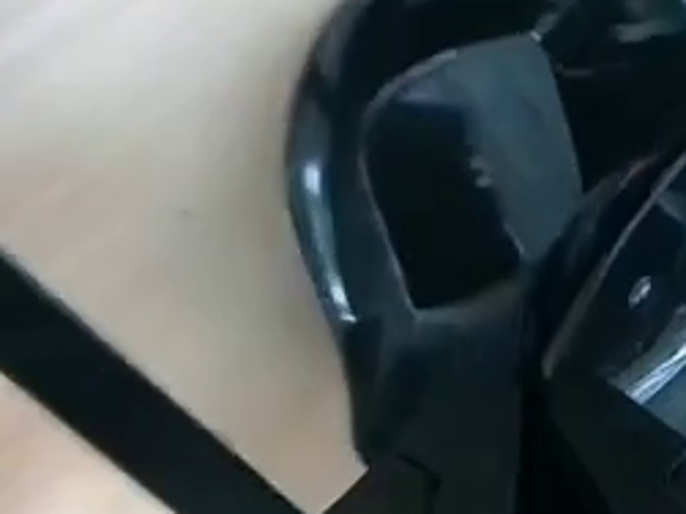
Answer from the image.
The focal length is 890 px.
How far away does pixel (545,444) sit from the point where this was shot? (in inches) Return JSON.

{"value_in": 3.3}

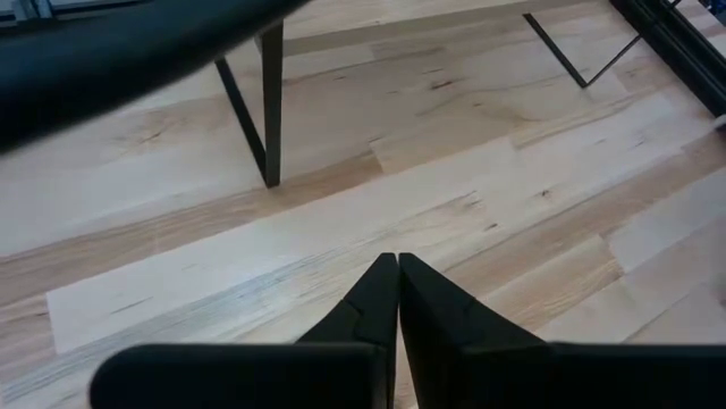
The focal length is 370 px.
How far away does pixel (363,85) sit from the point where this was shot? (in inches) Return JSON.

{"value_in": 14.9}

